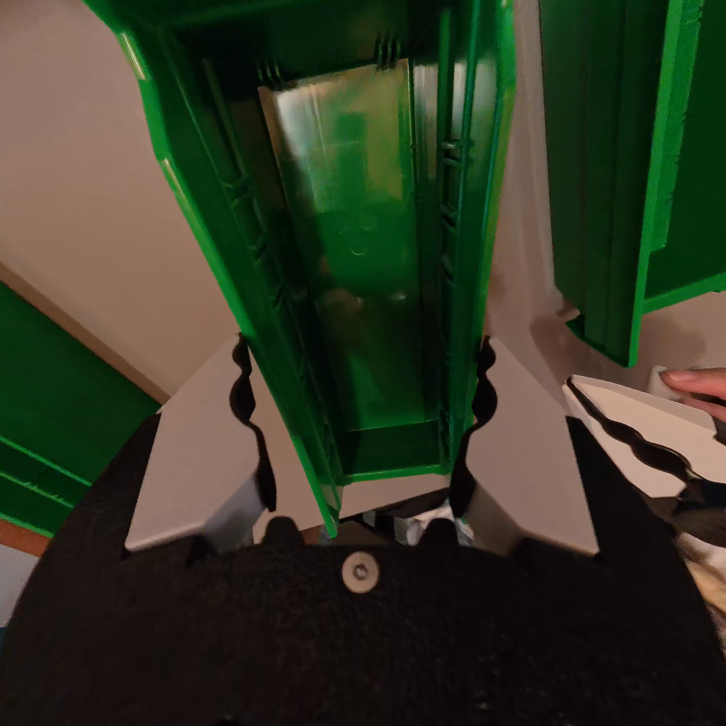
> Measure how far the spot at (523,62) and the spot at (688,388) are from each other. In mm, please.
211 millimeters
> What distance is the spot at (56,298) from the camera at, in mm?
247 millimeters
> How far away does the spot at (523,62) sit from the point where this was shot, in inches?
6.8 inches
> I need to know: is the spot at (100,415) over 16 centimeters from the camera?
yes
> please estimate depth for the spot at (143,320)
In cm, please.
26.1 centimeters
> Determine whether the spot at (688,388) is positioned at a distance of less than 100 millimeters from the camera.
no
